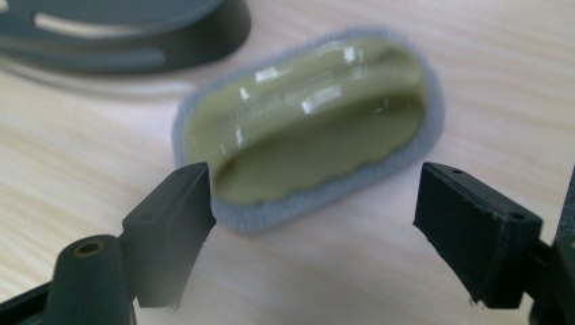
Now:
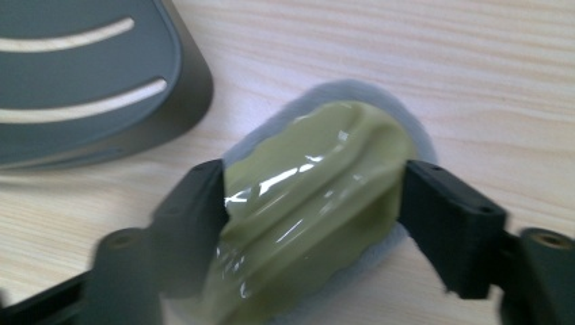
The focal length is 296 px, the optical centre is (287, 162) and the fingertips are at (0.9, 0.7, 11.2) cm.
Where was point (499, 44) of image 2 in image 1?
[508, 25]
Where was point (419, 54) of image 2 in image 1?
[436, 24]
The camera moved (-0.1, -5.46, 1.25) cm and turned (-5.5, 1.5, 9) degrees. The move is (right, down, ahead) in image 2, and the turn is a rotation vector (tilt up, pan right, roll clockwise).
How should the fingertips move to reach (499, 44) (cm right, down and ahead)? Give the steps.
Same point in image 1: (508, 25)
Lens distortion: small
With the camera's turn undone = (508, 25) rotated by (5.5, -1.5, -9) degrees = (481, -43)
Shift in y = -43 - 44 = -87 px
Pixels from centre = -43 - 162 = -205 px
Depth = (focal length × move down - pixels from centre × move ahead) / shift = (296 × (-5.46) - (-205) × 1.25) / (-87) = (-1616.16 - (-256.25)) / (-87) = -1359.91 / (-87) = 15.6 cm
Right of the camera ≈ 11.3 cm
Down from the camera ≈ -6.3 cm
Offset = (right, down, depth) - fingertips = (11.3, -6.3, 15.6) - (0.9, 0.7, 11.2) = (10.4, -7.0, 4.4) cm
Between the fingers? no
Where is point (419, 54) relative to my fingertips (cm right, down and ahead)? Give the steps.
Same point in image 1: (436, 24)
Lens distortion: small
With the camera's turn undone = (436, 24) rotated by (5.5, -1.5, -9) degrees = (408, -33)
Shift in y = -33 - 54 = -87 px
Pixels from centre = -33 - 162 = -195 px
Depth = (focal length × move down - pixels from centre × move ahead) / shift = (296 × (-5.46) - (-195) × 1.25) / (-87) = (-1616.16 - (-243.75)) / (-87) = -1372.41 / (-87) = 15.8 cm
Right of the camera = (x - centre x) × depth / focal length = (419 - 287) × 15.8 / 296 = 7.0 cm
Down from the camera = (y - centre y) × depth / focal length = (54 - 162) × 15.8 / 296 = -5.8 cm
Offset = (right, down, depth) - fingertips = (7.0, -5.8, 15.8) - (0.9, 0.7, 11.2) = (6.1, -6.5, 4.6) cm
Between the fingers? no
